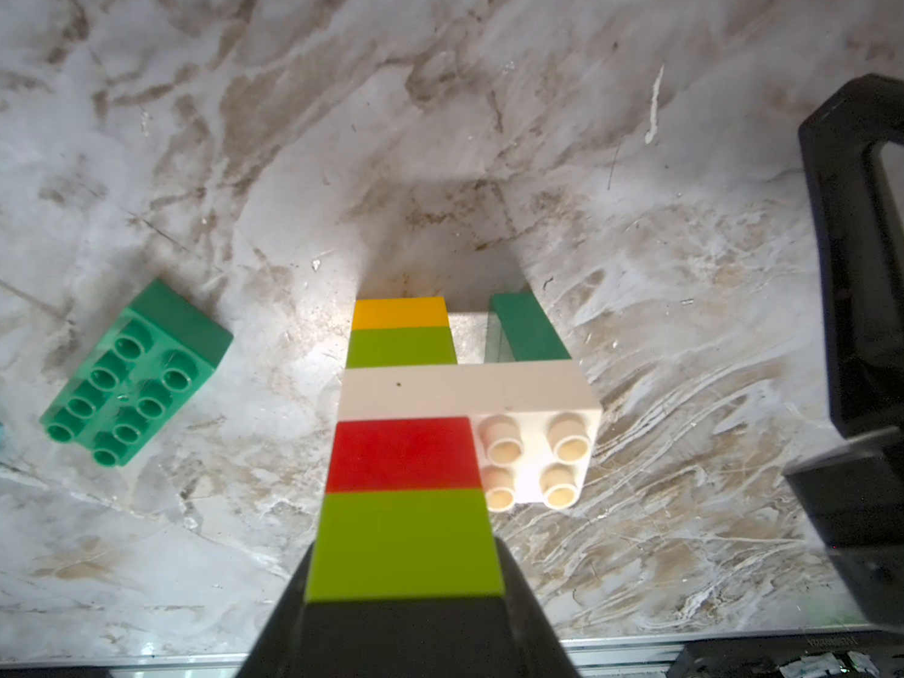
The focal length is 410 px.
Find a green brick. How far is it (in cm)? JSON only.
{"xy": [151, 362], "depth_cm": 13.3}
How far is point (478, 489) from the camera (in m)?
0.087
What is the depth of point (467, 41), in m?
0.108
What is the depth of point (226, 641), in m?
0.266
